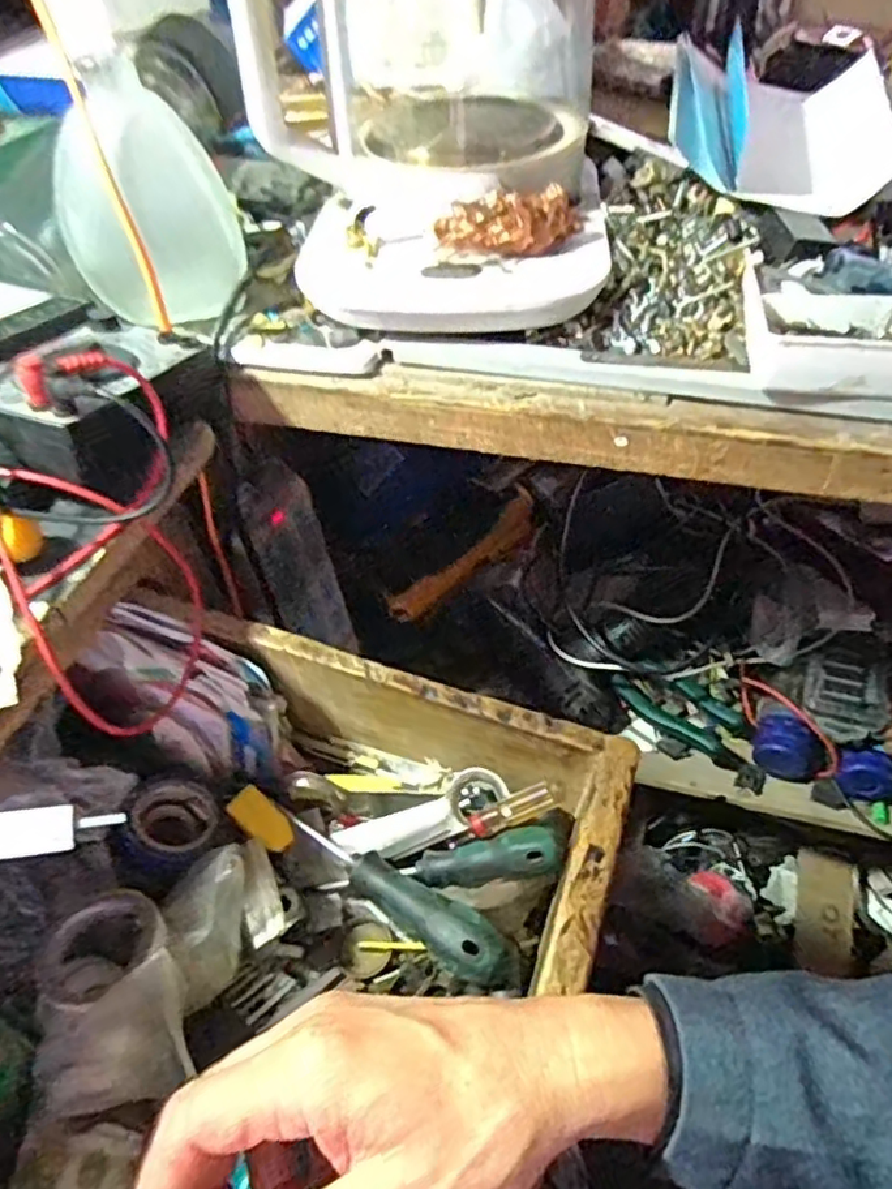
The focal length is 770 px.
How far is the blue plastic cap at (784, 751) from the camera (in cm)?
64.6
